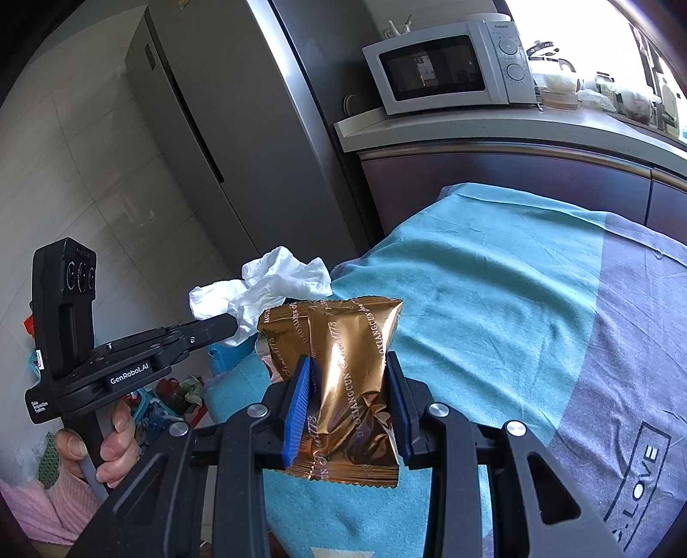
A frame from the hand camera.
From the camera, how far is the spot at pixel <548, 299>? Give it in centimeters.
16.7cm

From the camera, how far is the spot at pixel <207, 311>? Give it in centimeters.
17.4cm

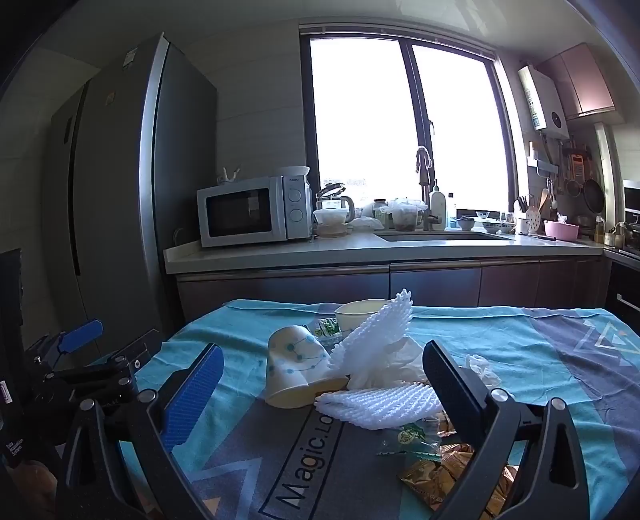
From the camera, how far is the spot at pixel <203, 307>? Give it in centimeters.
78.0cm

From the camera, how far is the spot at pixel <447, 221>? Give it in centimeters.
116.4cm

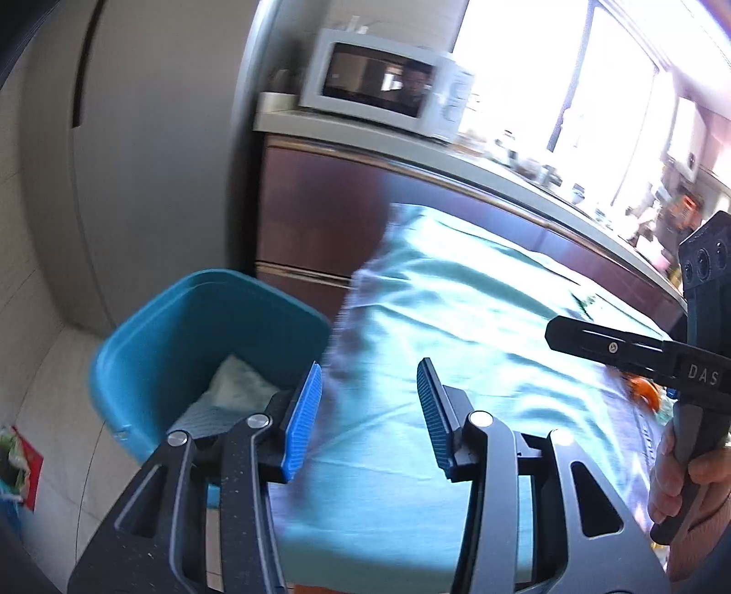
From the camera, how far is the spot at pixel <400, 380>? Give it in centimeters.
16.4cm

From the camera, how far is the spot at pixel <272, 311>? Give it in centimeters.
27.5cm

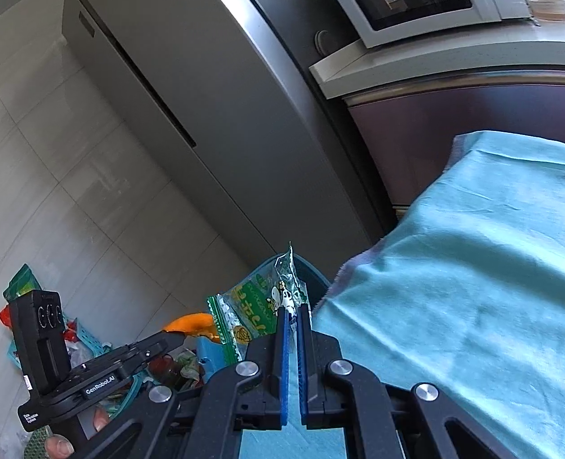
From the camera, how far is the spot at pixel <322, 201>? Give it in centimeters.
73.1cm

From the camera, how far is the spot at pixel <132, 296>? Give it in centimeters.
123.2cm

